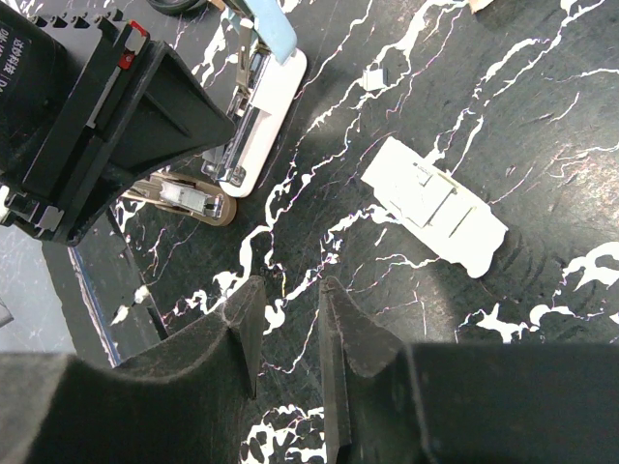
### is the spot at [44, 200] nearer to camera compared to the spot at [427, 87]
Options: No | Yes
Yes

### In this picture, how far from the camera is the spot at [11, 146]?
Options: 6.3 inches | 11.9 inches
6.3 inches

### what's the real distance the spot at [170, 203] to the spot at [123, 315]
Options: 10.6 inches | 21.3 inches | 2.7 inches | 5.3 inches
5.3 inches

